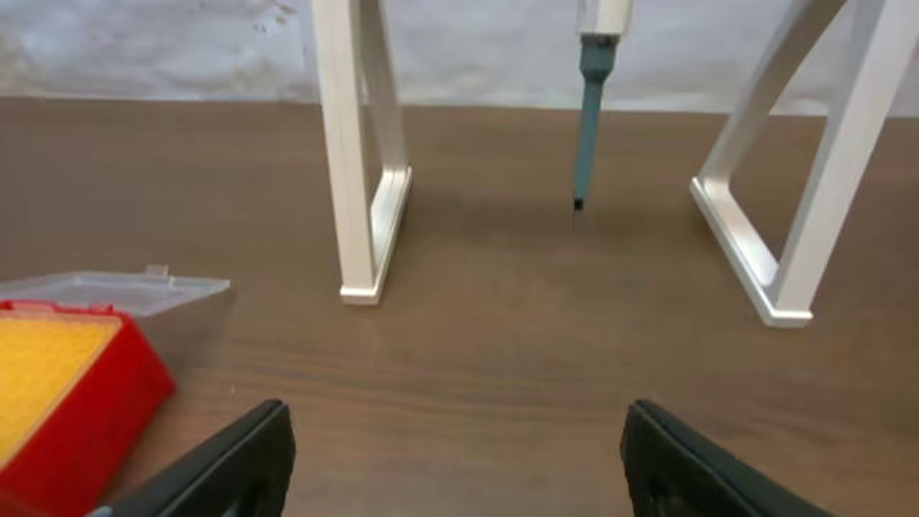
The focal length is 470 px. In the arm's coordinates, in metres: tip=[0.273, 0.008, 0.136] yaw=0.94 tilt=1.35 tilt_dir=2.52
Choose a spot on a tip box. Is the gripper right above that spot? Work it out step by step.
Tip box: at (65, 381)
Going straight down, the gripper lands: below the image
Offset right in the image ≈ -0.186 m
Offset up in the image ≈ 0.068 m
Image right, in the arm's axes = (cos(yaw), sin(yaw)) = (cos(0.94), sin(0.94)) = (0.590, 0.808)
Image up, in the arm's axes = (-sin(yaw), cos(yaw)) = (-0.808, 0.590)
Move = offset right × image right + offset up × image up = -0.186 × (0.590, 0.808) + 0.068 × (-0.808, 0.590) = (-0.165, -0.110) m
Goal = tip + move = (0.273, 0.008) + (-0.165, -0.110) = (0.108, -0.102) m
Length of the move = √((-0.165)² + (-0.110)²) = 0.198 m
Lined up (within 0.02 m)? 0.198 ≥ 0.02, so no
